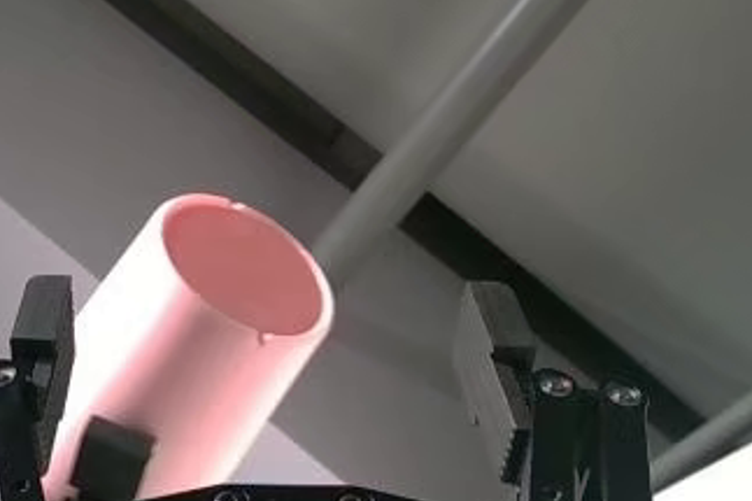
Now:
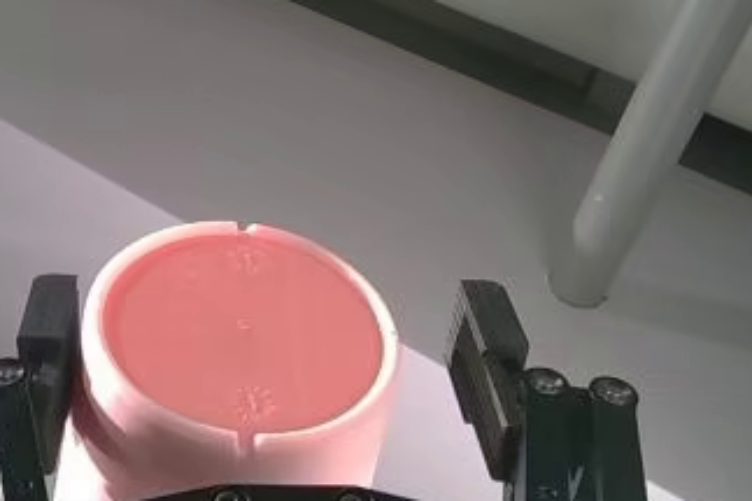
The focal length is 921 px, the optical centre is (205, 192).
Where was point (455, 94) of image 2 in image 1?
[231, 122]
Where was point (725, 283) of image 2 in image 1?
[412, 327]
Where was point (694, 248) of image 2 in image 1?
[395, 294]
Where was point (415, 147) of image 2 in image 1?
[192, 161]
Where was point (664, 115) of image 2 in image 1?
[407, 183]
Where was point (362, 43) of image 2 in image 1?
[159, 55]
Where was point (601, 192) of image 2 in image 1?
[344, 233]
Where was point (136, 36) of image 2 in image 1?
out of view
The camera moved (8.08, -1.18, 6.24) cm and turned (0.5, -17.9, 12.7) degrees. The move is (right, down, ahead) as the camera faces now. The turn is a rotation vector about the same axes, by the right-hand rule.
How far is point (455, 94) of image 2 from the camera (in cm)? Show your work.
In image 1: (231, 122)
Lens distortion: small
Corrected for the turn = (231, 122) rotated by (-0.5, 17.9, -12.7) degrees = (512, 89)
Shift in x = 512 - 455 = 57 px
Pixels from centre = 512 - 205 = 307 px
Depth = (focal length · move right - pixels from centre · move ahead) / shift = (921 · 8.08 - 307 · 6.24) / 57 = (7441.68 - 1915.68) / 57 = 5526 / 57 = 96.9 cm
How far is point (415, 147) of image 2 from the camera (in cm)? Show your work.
In image 1: (192, 161)
Lens distortion: small
Corrected for the turn = (192, 161) rotated by (-0.5, 17.9, -12.7) degrees = (480, 139)
Shift in x = 480 - 415 = 65 px
Pixels from centre = 480 - 205 = 275 px
Depth = (focal length · move right - pixels from centre · move ahead) / shift = (921 · 8.08 - 275 · 6.24) / 65 = (7441.68 - 1716) / 65 = 5725.68 / 65 = 88.1 cm
